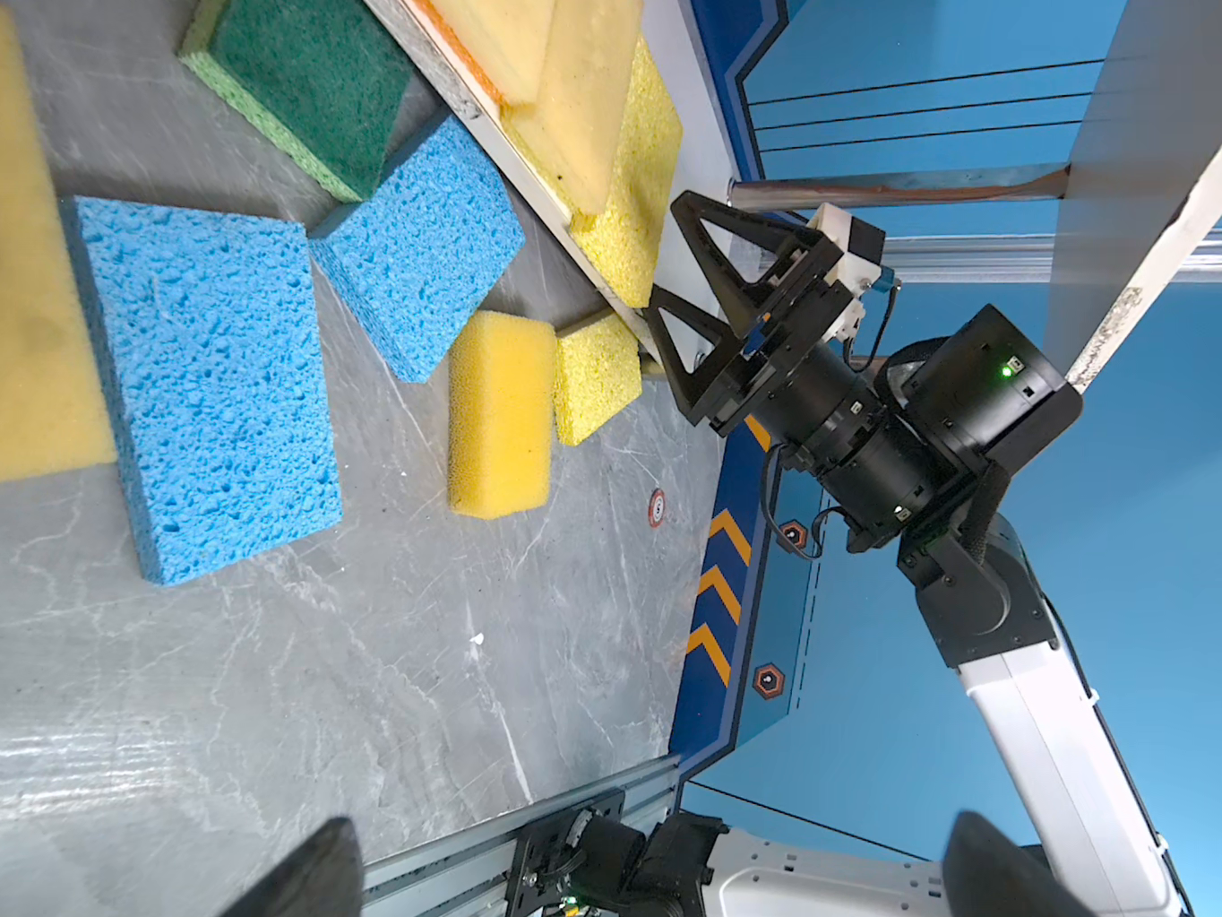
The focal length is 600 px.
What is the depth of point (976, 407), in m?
0.304
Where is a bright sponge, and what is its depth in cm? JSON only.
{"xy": [196, 286], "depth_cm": 21.2}
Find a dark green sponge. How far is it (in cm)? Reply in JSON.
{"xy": [286, 43], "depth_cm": 22.4}
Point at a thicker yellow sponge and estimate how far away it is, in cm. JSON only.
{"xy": [620, 234], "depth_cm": 34.9}
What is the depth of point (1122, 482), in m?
0.755
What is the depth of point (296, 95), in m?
0.229
